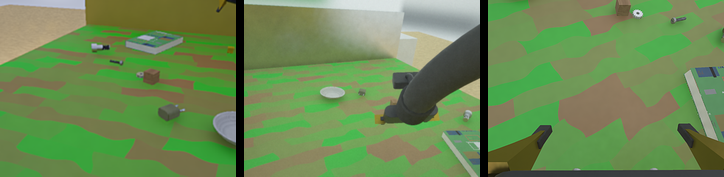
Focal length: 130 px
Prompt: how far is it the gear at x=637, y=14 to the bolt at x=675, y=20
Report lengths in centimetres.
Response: 10.1

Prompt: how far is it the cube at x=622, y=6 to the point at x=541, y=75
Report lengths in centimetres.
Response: 25.2

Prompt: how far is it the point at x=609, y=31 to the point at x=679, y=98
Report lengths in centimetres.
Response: 22.5

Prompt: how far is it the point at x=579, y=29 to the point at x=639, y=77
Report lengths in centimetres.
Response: 18.4

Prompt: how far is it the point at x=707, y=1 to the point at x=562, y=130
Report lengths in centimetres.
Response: 56.1

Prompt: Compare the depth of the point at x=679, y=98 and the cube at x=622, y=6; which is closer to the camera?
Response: point at x=679, y=98

